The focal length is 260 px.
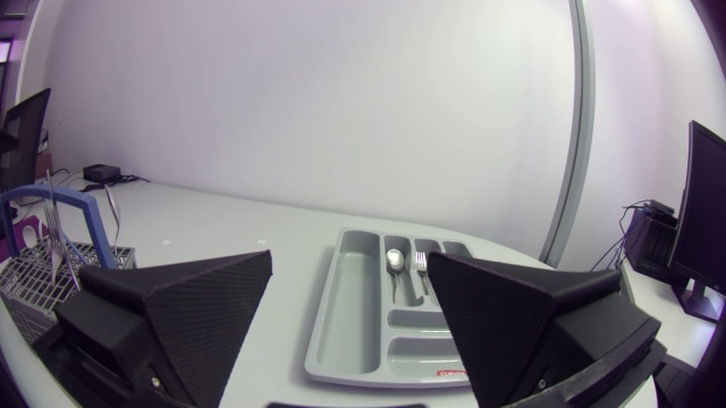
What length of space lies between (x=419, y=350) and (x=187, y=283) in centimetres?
32.2

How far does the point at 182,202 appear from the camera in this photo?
70.7 centimetres

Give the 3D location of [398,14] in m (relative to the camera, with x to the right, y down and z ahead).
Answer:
(0.143, -0.548, 0.653)

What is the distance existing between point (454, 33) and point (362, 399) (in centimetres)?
90.2

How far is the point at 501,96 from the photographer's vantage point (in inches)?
27.21

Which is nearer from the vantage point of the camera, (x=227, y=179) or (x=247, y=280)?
(x=247, y=280)

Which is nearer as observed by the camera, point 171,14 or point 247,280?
point 247,280

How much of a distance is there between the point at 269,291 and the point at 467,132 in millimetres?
697

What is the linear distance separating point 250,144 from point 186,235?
38.2 cm

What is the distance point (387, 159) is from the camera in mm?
773

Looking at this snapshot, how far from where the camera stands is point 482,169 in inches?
29.78

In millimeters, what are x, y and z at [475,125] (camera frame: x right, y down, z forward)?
(386, -206, 724)

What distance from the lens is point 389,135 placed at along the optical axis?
29.74 inches

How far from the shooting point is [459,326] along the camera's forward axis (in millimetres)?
73

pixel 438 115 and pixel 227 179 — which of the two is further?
pixel 227 179

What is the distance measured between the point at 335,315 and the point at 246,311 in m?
0.32

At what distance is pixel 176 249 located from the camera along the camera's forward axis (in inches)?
17.75

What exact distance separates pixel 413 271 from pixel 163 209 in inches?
28.17

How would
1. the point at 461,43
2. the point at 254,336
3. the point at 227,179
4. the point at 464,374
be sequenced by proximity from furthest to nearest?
the point at 227,179
the point at 461,43
the point at 254,336
the point at 464,374

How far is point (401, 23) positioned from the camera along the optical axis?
26.04 inches

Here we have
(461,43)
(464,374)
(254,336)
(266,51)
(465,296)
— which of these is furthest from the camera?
(266,51)

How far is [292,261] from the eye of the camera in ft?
1.65

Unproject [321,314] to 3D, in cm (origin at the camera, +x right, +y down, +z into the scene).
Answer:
(-4.0, 15.9, 30.4)
